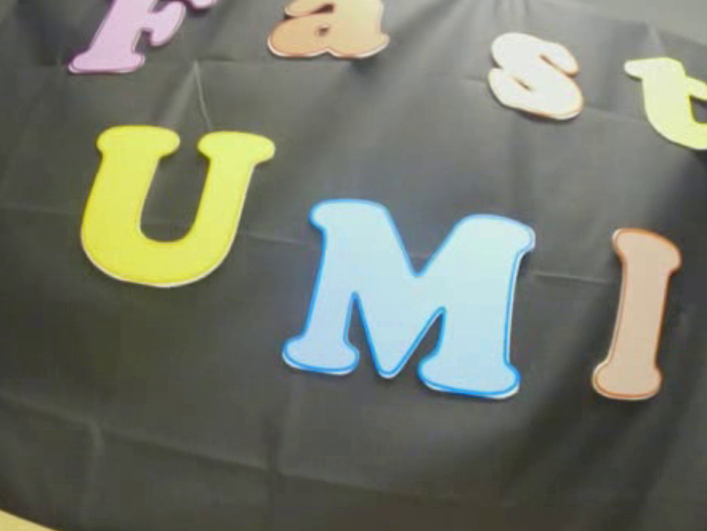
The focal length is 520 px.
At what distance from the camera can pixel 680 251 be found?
91.7cm

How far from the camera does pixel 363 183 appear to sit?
0.93 metres

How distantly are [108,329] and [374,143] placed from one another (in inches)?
24.71

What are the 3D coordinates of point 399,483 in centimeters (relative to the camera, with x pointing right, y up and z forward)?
(8.3, -41.7, 79.6)

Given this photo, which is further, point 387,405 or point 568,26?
point 568,26

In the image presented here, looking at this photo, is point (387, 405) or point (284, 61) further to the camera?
point (284, 61)

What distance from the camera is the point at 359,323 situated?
859 millimetres

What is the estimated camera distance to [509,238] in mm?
916

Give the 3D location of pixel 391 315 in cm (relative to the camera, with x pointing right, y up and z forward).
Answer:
(6.5, -9.4, 86.0)

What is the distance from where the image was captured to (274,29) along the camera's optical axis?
3.456 feet

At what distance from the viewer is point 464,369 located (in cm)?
84.9

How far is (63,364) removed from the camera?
0.81 metres

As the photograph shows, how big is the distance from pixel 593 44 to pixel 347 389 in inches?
43.73

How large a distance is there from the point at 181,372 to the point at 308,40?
0.83 meters

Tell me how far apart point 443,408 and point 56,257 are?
780 mm

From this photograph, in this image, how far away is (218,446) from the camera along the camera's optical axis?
0.79 metres

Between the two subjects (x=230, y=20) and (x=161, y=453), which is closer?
(x=161, y=453)

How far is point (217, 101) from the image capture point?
3.199 ft

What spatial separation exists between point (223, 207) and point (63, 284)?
1.131ft

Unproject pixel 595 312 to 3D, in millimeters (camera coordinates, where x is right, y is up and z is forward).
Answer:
(454, -86, 883)

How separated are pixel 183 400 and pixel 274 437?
173 mm
